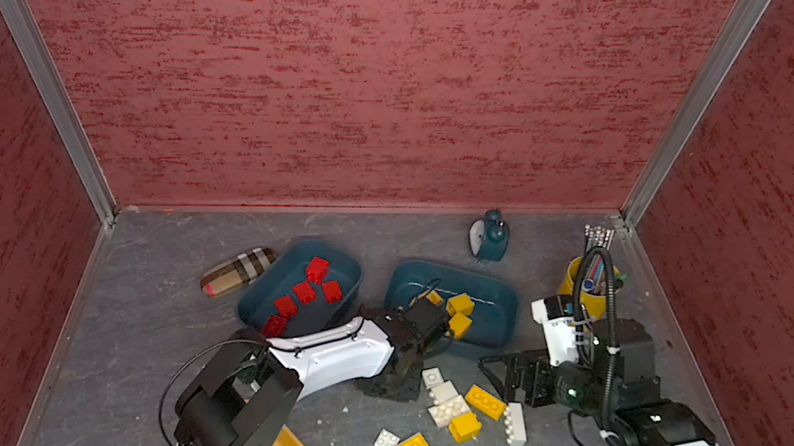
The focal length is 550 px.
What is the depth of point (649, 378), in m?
0.62
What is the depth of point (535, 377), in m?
0.71
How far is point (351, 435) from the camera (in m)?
0.91
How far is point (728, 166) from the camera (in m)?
0.98
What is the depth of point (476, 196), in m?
1.26
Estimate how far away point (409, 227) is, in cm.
123.1
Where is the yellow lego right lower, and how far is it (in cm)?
(467, 427), 90.1 cm
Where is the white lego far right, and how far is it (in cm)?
(514, 419), 90.5 cm
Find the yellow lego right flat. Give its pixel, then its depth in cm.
(496, 408), 94.1 cm
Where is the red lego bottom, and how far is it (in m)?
(317, 269), 1.110 m
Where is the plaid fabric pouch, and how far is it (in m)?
(217, 279), 1.091 m
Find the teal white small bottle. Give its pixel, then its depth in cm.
(489, 235), 110.2 cm
